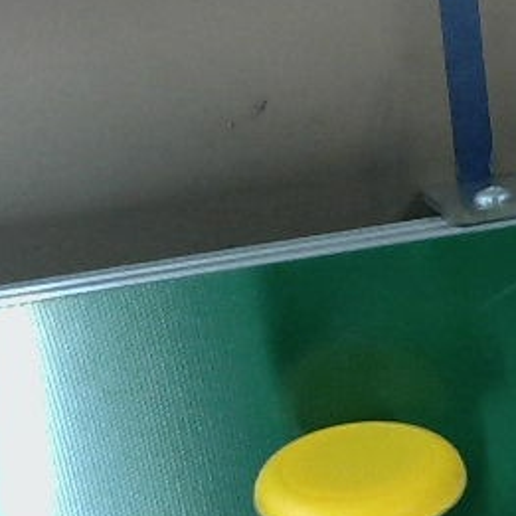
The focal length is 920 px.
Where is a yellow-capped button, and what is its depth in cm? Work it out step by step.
Position in the image: (358, 483)
Opposite edges: (256, 484), (463, 484)
Apparent span = 463 − 256 = 207 px
True span ≈ 3.9 cm
Depth = focal length × true span ÷ apparent span = 920 × 3.9 ÷ 207 = 17.3 cm
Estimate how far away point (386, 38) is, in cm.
24.2
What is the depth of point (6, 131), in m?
0.25
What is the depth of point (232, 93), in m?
0.25
